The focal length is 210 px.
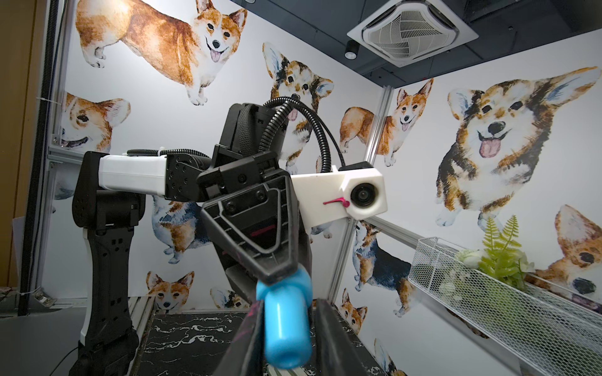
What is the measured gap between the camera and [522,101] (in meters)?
0.497

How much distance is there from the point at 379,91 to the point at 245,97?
1.751 feet

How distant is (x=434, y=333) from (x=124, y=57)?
1.102 meters

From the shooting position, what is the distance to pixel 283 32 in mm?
680

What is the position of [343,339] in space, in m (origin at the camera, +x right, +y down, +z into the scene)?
(0.017, 0.047, 0.072)

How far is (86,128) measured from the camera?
559 mm

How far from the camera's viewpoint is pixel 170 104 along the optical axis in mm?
613

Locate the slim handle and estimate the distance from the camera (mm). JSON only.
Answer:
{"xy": [287, 332], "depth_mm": 79}

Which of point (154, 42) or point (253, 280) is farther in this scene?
point (154, 42)

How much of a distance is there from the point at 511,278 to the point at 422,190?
305 millimetres

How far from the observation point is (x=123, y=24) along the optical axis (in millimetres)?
547

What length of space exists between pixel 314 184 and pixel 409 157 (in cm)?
68.3

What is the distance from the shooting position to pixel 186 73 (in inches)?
24.13

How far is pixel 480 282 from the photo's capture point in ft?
1.357

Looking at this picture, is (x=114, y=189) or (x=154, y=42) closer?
(x=114, y=189)

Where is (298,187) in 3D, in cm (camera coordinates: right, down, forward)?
(0.5, -0.2, 17.7)

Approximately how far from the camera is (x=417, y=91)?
0.740m

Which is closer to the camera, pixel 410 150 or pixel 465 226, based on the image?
pixel 465 226
